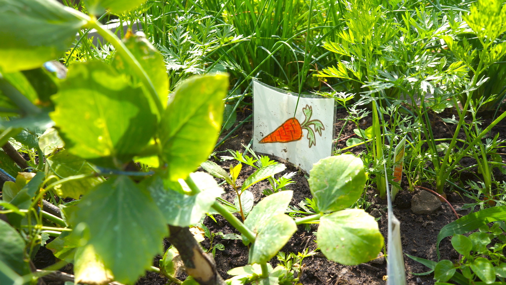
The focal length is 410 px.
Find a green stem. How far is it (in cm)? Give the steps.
Position in the image: (454, 139)
Endpoints: (437, 192), (481, 62)
Size in the image = sqrt((481 - 437)^2 + (192 - 62)^2) = 137 px
Physical size: about 14.4 cm
Distance = focal length * physical size / size in the image = 410 * 14.4 / 137 = 43.1 cm
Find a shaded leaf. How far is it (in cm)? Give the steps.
Position in the image: (122, 226)
Endpoints: (106, 181), (139, 275)
Size in the image = sqrt((139 - 106)^2 + (275 - 181)^2) = 100 px
Physical size: about 4.9 cm
Distance = focal length * physical size / size in the image = 410 * 4.9 / 100 = 20.1 cm
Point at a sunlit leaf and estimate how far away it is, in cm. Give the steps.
Position in the image: (193, 123)
Endpoints: (171, 179), (210, 75)
Size in the image = sqrt((210 - 171)^2 + (179 - 75)^2) = 111 px
Physical size: about 5.7 cm
Distance = focal length * physical size / size in the image = 410 * 5.7 / 111 = 21.1 cm
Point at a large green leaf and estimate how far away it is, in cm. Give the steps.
Position in the image: (102, 115)
Endpoints: (68, 71), (134, 155)
Size in the image = sqrt((134 - 68)^2 + (155 - 71)^2) = 107 px
Physical size: about 5.3 cm
Distance = focal length * physical size / size in the image = 410 * 5.3 / 107 = 20.3 cm
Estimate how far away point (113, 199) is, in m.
0.210
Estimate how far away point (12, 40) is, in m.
0.195
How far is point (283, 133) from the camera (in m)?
0.531
